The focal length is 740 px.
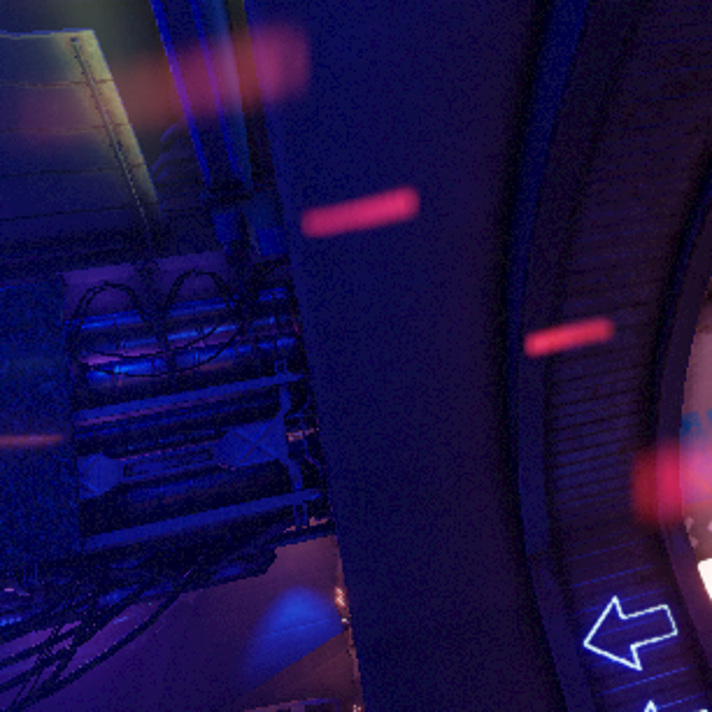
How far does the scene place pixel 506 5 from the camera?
614 centimetres

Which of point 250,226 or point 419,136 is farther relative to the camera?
point 250,226

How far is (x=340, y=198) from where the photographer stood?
8.00m

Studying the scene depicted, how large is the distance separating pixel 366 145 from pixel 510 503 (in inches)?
237

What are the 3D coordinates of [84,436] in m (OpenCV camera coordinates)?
(-4.44, 1.27, 13.78)

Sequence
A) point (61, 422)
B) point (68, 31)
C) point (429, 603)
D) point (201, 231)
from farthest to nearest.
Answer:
point (201, 231) > point (61, 422) > point (429, 603) > point (68, 31)

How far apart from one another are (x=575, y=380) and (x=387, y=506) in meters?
3.21

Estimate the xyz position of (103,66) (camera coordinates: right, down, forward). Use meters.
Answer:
(-3.38, -4.01, 10.58)

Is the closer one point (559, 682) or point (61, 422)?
point (559, 682)

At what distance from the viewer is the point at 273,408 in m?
13.9

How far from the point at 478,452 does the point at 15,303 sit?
310 inches

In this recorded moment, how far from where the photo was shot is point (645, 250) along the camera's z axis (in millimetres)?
8645

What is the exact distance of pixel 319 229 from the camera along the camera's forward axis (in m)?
8.32

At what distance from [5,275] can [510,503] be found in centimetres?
909

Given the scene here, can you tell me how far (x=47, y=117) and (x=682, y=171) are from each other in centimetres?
885

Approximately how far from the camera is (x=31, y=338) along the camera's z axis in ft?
42.6

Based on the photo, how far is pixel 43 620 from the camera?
43.9 feet

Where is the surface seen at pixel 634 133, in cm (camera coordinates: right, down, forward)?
(284, -227, 707)

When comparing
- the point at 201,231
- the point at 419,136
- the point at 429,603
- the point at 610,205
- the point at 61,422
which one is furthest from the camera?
the point at 201,231

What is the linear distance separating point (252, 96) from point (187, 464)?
264 inches

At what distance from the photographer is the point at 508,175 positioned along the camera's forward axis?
8069 millimetres

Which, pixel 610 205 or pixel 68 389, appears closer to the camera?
pixel 610 205

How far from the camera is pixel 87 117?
1136cm
